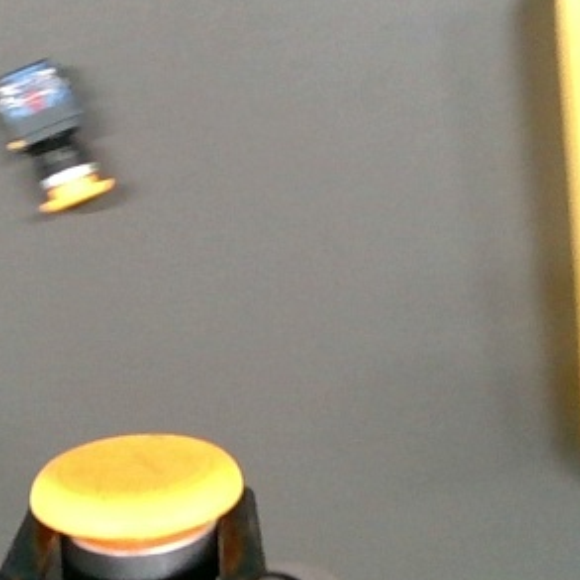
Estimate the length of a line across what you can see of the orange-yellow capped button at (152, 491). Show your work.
Real size ≈ 4.0 cm
Endpoints: (30, 491), (242, 491)
Apparent size = 242 − 30 = 212 px
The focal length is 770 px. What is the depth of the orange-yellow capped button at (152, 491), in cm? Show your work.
Depth = focal length × real size ÷ apparent size = 770 × 4.0 ÷ 212 = 14.5 cm
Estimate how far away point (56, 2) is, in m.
0.43
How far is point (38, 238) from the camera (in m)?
0.45
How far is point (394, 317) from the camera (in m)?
0.47
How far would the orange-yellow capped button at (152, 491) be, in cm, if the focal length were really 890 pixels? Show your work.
Depth = focal length × real size ÷ apparent size = 890 × 4.0 ÷ 212 = 16.8 cm
